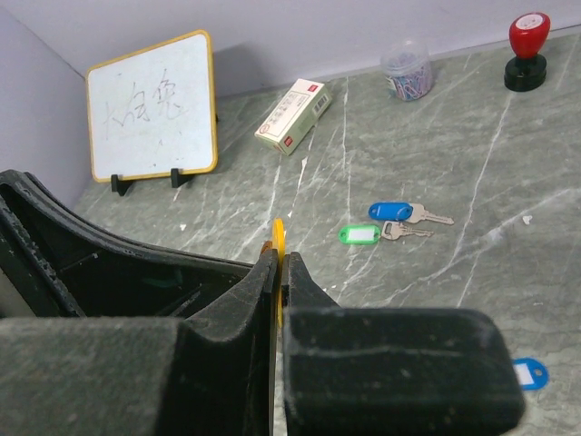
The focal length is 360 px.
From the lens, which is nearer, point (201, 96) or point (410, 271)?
point (410, 271)

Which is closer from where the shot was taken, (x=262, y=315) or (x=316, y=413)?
(x=316, y=413)

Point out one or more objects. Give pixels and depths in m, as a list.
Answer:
- red stamp [527, 41]: 0.361 m
- small box [292, 115]: 0.502 m
- jar [407, 71]: 0.439 m

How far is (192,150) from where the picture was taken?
55.0cm

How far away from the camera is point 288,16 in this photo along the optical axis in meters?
0.53

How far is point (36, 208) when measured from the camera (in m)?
0.12

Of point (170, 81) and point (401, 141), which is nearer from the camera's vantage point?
point (401, 141)

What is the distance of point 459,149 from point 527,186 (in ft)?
0.27

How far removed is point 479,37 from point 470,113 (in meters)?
0.14

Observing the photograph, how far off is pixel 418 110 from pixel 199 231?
13.52 inches

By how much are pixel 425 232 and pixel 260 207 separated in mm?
220

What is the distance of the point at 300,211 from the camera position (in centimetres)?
45.6

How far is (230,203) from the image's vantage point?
519 mm

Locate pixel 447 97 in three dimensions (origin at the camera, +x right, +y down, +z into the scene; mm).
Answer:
(190, -149, 450)

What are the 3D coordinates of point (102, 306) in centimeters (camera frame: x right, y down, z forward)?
(-7.8, 3.6, 14.1)

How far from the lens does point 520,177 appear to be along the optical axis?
0.36 meters

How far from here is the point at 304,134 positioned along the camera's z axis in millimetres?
519

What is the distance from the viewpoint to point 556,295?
29.3 cm
